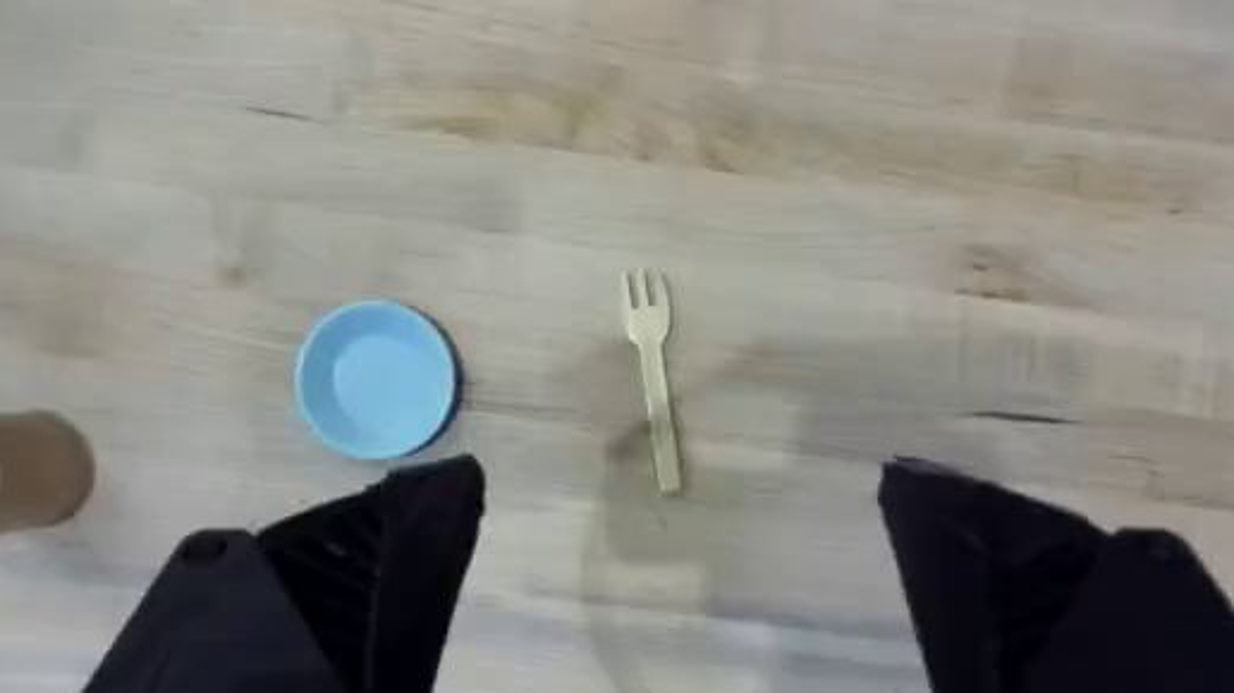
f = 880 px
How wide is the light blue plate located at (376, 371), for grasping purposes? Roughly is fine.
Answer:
8 centimetres
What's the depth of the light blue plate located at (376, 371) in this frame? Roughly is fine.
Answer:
44 centimetres
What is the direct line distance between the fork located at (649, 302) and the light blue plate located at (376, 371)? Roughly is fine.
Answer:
14 centimetres
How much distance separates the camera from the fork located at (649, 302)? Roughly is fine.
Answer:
44 centimetres
